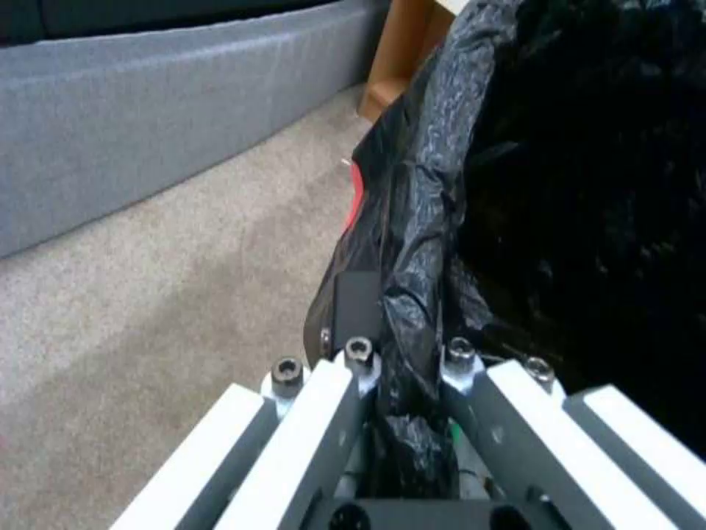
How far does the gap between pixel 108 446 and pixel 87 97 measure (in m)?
0.30

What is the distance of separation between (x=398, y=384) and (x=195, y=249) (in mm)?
521

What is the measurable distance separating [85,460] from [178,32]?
42.1 centimetres

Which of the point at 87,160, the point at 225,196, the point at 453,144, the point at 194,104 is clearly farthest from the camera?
the point at 225,196

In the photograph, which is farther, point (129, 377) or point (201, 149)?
point (201, 149)

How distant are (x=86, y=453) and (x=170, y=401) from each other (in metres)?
0.08

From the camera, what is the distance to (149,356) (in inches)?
17.00

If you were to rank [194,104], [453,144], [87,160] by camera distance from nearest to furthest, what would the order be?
[453,144]
[87,160]
[194,104]

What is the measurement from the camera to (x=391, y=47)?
0.92 meters

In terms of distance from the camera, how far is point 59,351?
39.6 cm

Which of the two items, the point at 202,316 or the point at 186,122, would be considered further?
the point at 186,122

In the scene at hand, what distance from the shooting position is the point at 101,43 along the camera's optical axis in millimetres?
435

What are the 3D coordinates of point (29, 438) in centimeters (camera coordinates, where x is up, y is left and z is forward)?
(-12.7, 31.3, 34.6)

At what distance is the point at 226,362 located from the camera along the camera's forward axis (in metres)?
0.47

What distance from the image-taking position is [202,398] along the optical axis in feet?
1.41

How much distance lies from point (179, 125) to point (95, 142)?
0.396ft

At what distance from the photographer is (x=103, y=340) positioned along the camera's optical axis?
42.1 cm

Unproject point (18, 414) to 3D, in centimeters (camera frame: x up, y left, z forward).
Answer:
(-11.2, 32.9, 35.2)

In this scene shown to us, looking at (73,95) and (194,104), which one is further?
(194,104)

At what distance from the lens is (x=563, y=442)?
68 millimetres

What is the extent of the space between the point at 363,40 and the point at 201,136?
53.8 centimetres

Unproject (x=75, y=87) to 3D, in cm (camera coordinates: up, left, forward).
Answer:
(15.1, 31.6, 40.8)

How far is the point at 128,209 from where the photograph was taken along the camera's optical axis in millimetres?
536
